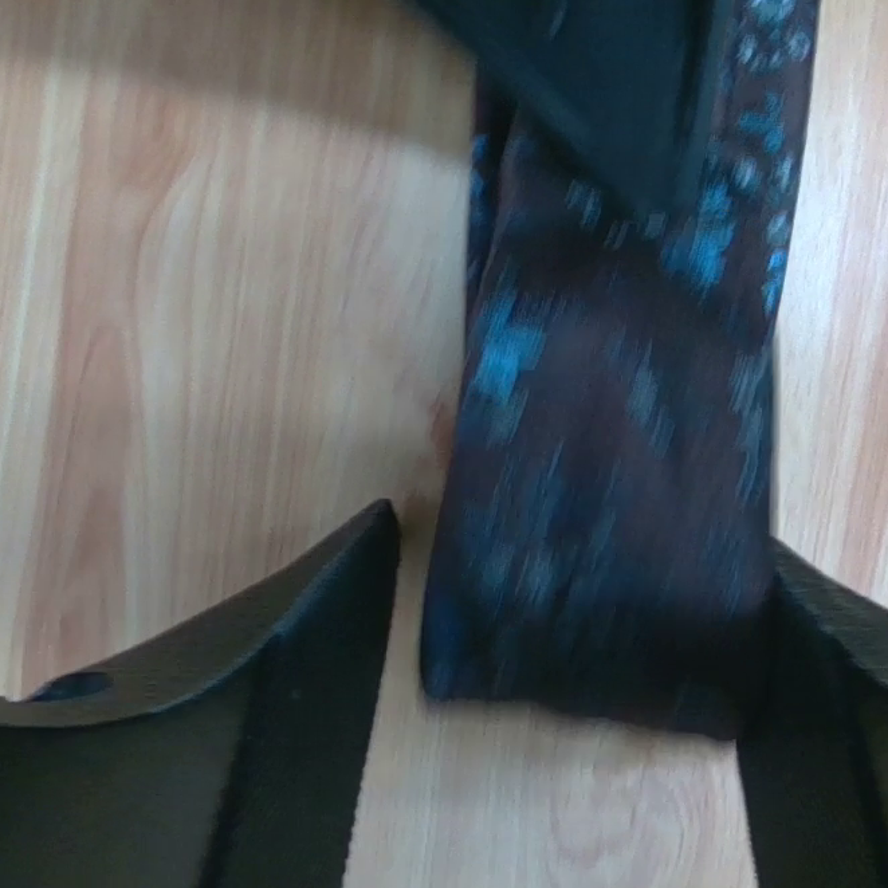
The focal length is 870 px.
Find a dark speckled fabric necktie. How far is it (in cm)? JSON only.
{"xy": [597, 609], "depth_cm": 11.1}
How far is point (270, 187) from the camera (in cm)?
15.0
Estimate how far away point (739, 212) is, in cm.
12.1
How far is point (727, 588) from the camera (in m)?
0.111
